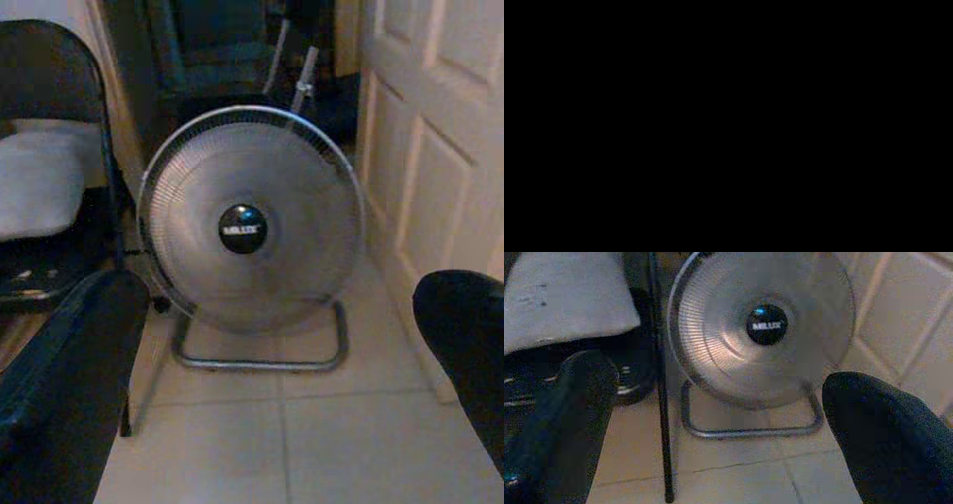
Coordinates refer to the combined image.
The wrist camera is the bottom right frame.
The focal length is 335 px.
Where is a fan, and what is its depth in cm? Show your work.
Pixel: (760, 312)
Edges: (669, 333), (853, 323)
Apparent size = √((853 - 669)² + (333 - 323)²) = 184 px
Actual size ≈ 42.2 cm
Depth = focal length × actual size / apparent size = 335 × 42.2 / 184 = 76.8 cm
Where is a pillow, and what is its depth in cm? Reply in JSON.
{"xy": [561, 289], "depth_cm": 63.4}
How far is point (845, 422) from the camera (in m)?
0.090
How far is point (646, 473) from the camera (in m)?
0.819
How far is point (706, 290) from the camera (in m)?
0.735
